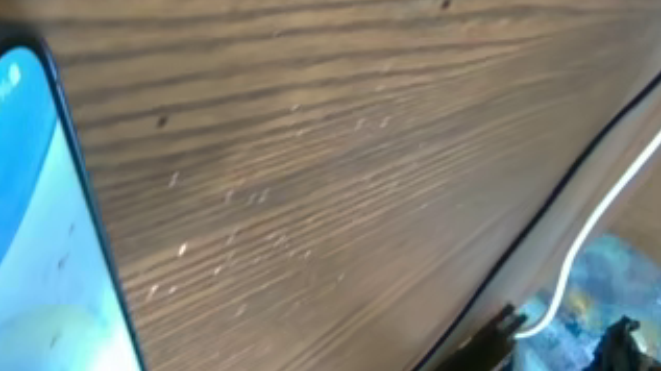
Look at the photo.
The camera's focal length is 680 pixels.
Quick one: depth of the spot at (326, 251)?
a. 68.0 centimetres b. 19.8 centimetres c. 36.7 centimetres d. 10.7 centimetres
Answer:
b.
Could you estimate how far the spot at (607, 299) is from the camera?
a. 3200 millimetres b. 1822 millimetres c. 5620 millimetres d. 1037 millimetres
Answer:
d.
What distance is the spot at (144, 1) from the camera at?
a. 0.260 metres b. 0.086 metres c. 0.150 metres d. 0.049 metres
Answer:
b.
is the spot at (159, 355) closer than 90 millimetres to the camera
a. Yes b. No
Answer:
b.
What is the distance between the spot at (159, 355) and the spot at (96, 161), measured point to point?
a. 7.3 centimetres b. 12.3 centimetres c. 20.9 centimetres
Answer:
a.
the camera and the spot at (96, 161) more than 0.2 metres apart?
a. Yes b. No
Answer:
b.
